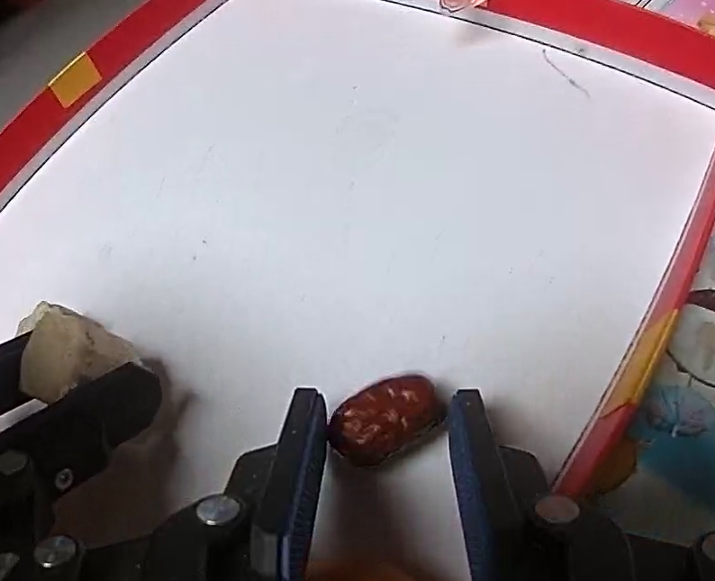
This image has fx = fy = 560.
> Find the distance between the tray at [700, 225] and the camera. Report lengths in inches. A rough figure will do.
5 in
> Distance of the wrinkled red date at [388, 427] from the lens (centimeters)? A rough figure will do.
12 cm
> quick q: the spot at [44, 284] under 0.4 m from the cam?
yes
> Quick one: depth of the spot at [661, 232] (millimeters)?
145 mm
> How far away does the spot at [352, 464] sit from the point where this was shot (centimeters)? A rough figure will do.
13 cm
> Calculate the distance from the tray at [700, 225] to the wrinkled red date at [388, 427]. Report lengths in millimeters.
93 mm
